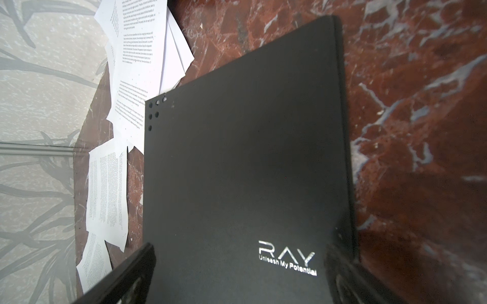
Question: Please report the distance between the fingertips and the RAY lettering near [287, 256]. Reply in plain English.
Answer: Around 0.05 m, I'd say.

